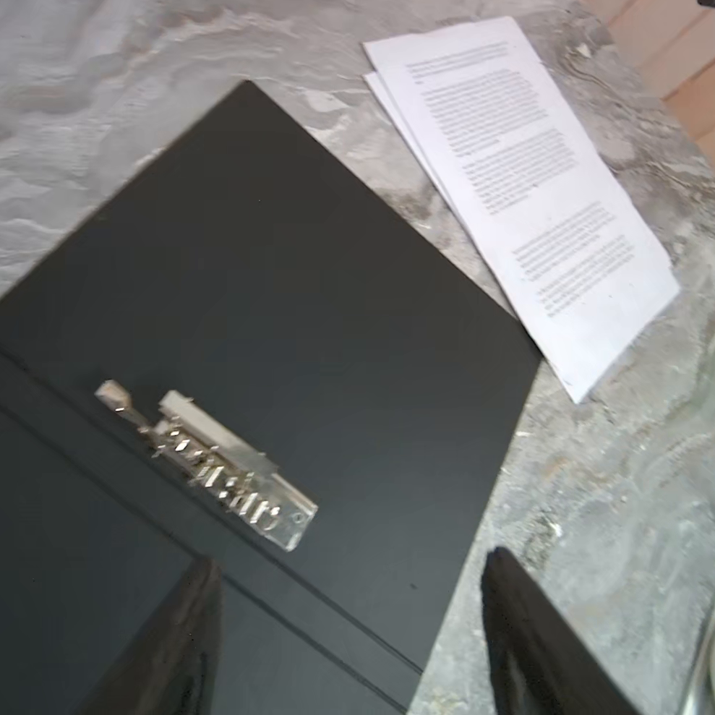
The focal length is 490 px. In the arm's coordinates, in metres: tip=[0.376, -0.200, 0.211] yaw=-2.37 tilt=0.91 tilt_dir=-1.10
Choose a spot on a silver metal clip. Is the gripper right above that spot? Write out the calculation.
Silver metal clip: at (223, 465)
Spot straight below the gripper: (217, 541)
Error right in the image ≈ 0.000 m
Error up in the image ≈ 0.036 m
Image right, in the arm's axes = (cos(yaw), sin(yaw)) = (cos(-2.37), sin(-2.37)) = (-0.717, -0.697)
Image up, in the arm's axes = (-sin(yaw), cos(yaw)) = (0.697, -0.717)
Move = error right × image right + error up × image up = 0.000 × (-0.717, -0.697) + 0.036 × (0.697, -0.717) = (0.025, -0.026) m
Goal = tip + move = (0.376, -0.200) + (0.025, -0.026) = (0.401, -0.226) m
Length of the move = √(0.025² + (-0.026)²) = 0.036 m
Lined up (within 0.02 m)? 0.036 ≥ 0.02, so no
